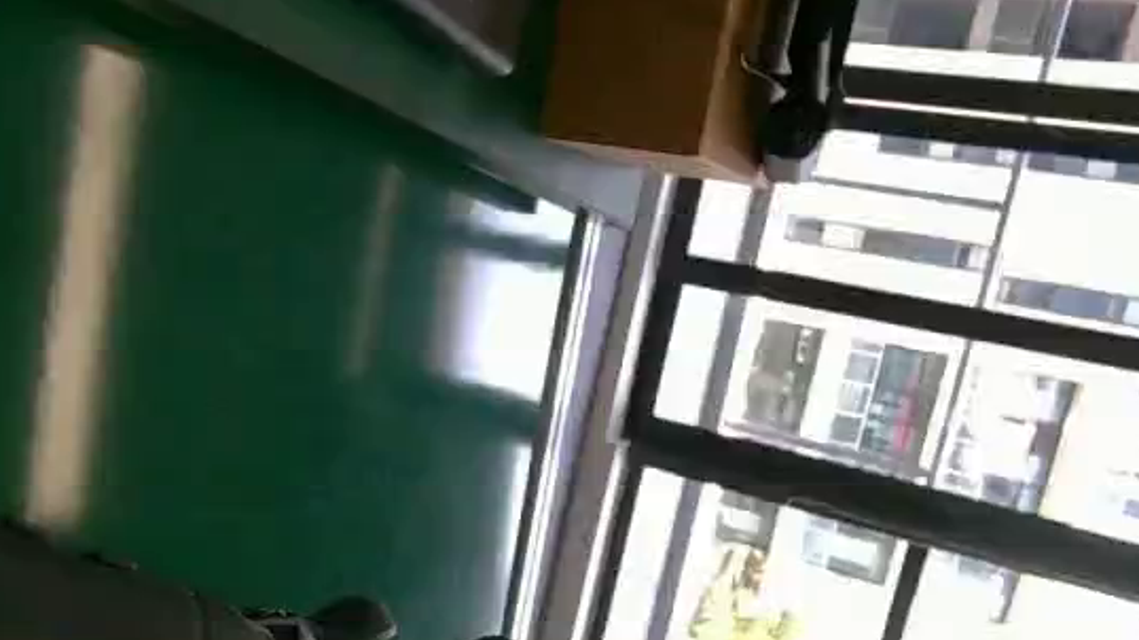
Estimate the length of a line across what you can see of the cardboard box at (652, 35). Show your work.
True size ≈ 13.2 cm
Opposite edges: (560, 26), (754, 45)
Size in pixels = √((754 − 560)² + (45 − 26)²) = 195 px
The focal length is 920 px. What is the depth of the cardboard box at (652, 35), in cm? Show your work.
Depth = focal length × true size / size in pixels = 920 × 13.2 / 195 = 62.3 cm
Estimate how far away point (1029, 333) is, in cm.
264.4
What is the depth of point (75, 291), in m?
0.395
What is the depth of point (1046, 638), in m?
2.593
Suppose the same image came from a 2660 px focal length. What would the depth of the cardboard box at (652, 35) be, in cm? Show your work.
Depth = focal length × true size / size in pixels = 2660 × 13.2 / 195 = 180.1 cm
